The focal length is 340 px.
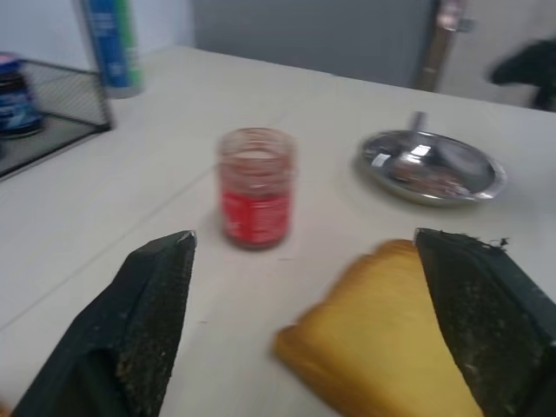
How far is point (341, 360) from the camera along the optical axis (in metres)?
0.173

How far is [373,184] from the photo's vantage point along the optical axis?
1.129 ft

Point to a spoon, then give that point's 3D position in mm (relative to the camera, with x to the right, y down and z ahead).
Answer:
(415, 143), at (154, -77, 383)

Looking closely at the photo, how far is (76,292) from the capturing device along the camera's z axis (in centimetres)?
22.7

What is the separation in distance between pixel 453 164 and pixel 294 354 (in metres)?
0.284

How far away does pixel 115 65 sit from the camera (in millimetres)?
483

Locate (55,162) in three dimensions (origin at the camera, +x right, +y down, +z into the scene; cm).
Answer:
(-23.1, -5.3, 35.5)

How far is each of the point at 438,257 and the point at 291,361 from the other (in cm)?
12.3

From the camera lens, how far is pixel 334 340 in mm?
180

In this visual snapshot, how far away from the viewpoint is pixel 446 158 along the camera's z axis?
0.369 metres

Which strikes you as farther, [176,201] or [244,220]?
[176,201]

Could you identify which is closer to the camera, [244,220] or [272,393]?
[272,393]

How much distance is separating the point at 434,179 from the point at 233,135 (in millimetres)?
221

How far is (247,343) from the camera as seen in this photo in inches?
7.96

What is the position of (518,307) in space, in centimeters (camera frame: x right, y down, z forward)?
(4.4, 1.7, 6.2)

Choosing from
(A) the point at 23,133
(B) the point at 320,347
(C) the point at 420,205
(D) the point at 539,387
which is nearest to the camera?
(D) the point at 539,387

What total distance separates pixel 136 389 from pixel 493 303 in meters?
0.070

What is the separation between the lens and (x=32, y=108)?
389 mm
